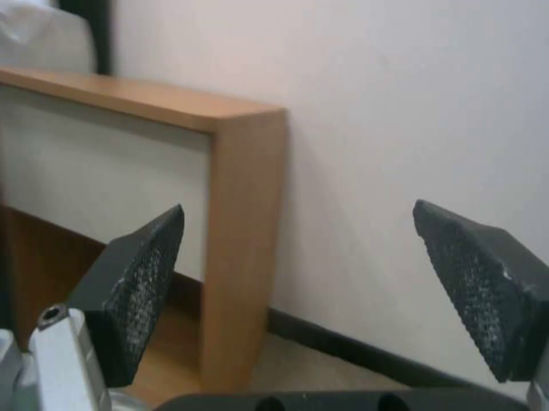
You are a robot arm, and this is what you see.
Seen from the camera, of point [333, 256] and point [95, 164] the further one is point [333, 256].
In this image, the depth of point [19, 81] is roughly three hundred seventy-nine millimetres.
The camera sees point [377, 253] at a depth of six hundred thirty-three millimetres.
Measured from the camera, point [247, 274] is five hundred nineteen millimetres away.
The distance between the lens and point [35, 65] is five hundred thirty-eight millimetres.
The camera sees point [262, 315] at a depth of six hundred seventy-six millimetres.
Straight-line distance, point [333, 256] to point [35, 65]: six hundred eighty-six millimetres.
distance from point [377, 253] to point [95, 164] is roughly five hundred fifty-eight millimetres
